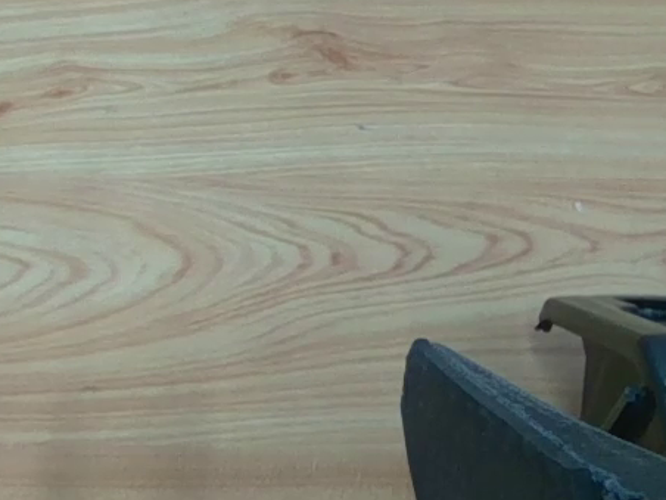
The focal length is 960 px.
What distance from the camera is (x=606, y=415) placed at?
223 mm

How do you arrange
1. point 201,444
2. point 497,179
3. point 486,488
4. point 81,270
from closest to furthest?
point 486,488 < point 201,444 < point 81,270 < point 497,179

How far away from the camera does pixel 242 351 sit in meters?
0.271

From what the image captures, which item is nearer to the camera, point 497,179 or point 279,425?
point 279,425

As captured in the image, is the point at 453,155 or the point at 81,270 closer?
the point at 81,270

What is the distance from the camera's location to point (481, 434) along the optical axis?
4.77 inches

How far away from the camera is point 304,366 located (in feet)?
0.887

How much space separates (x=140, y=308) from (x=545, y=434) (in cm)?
18.2

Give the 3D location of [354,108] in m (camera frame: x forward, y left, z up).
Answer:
(0.322, -0.006, 0.046)

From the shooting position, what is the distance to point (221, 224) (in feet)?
0.962

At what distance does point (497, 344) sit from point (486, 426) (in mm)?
162

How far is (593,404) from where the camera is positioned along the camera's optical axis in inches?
9.33

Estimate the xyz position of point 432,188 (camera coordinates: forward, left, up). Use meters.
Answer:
(0.306, -0.029, 0.019)

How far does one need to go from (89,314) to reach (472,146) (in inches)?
5.18

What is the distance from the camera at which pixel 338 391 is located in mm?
267

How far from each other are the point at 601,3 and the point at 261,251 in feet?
0.509

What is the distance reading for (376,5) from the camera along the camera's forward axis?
1.144ft

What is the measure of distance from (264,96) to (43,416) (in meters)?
0.131

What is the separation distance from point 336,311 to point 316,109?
0.076 meters

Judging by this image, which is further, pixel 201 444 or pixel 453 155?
pixel 453 155

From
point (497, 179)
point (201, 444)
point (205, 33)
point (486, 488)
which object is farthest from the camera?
point (205, 33)

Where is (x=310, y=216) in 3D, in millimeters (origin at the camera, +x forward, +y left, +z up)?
(298, 8, 10)

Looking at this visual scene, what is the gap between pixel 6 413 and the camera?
25.4 cm
